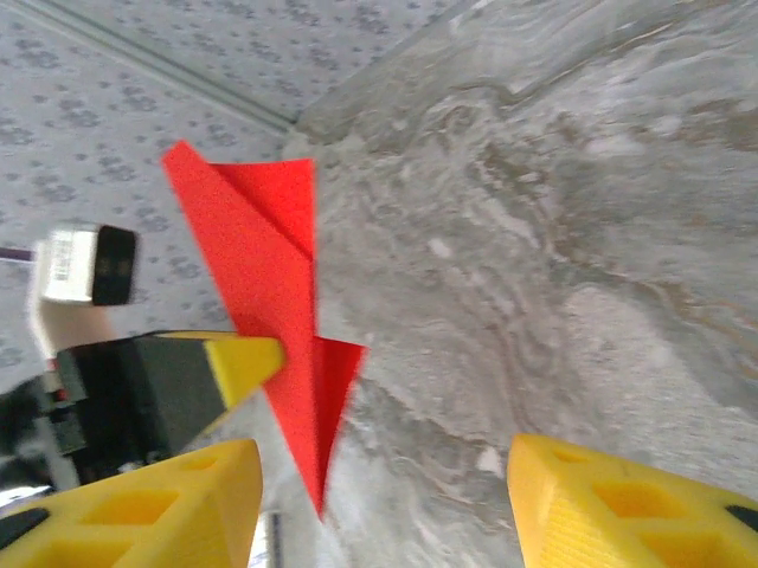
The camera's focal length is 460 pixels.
the red paper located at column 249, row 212 L-R distance from jaws = 7 cm to the left
the red paper depth along approach from the jaw tips = 16 cm
